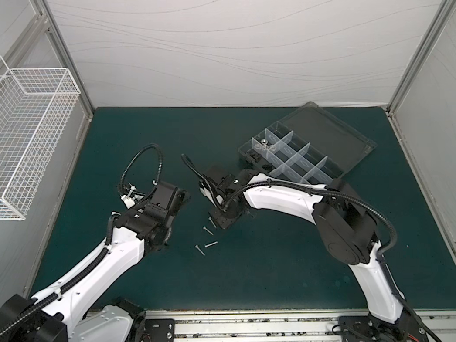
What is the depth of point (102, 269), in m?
0.491
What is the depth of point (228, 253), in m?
0.878
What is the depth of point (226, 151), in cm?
106.3
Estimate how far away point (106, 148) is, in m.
1.128
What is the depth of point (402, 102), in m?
1.234
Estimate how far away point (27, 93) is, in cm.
82.8
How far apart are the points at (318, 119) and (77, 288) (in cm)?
99.6
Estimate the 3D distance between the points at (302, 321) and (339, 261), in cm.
30.8
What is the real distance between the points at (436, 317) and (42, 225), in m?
1.097
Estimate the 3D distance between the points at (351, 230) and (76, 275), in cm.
44.1
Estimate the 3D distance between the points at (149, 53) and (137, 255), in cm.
72.3
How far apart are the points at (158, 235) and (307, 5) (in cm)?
78.2
